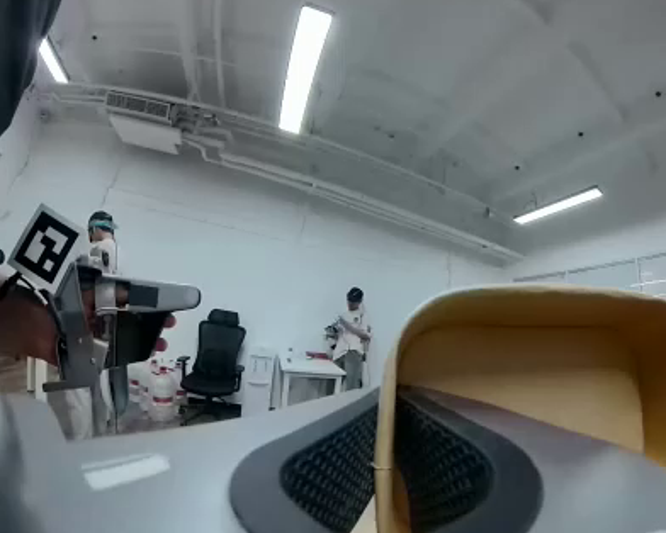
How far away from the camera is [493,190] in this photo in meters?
3.769

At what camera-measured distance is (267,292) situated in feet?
11.057

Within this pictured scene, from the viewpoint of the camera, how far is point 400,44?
207.2cm

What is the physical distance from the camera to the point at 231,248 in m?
3.360

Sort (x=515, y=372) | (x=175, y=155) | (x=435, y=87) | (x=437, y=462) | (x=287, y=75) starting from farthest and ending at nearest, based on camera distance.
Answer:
(x=175, y=155), (x=435, y=87), (x=287, y=75), (x=515, y=372), (x=437, y=462)

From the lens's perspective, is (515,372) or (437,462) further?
(515,372)

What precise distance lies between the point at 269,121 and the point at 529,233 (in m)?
4.686

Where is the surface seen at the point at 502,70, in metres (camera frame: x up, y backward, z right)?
(2.108, -1.890, 1.626)

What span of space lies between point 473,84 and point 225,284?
12.418ft

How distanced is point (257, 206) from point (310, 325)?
1746 mm

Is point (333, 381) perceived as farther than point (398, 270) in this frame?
No

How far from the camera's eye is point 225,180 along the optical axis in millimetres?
3466

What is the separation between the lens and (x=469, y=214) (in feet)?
13.842

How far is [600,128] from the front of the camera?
72.30 inches

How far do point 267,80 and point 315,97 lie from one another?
24.79 inches

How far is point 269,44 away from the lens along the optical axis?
2.232 meters

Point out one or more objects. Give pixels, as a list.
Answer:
- food container (588, 377)

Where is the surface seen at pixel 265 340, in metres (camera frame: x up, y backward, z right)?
(-0.925, -3.257, -0.871)
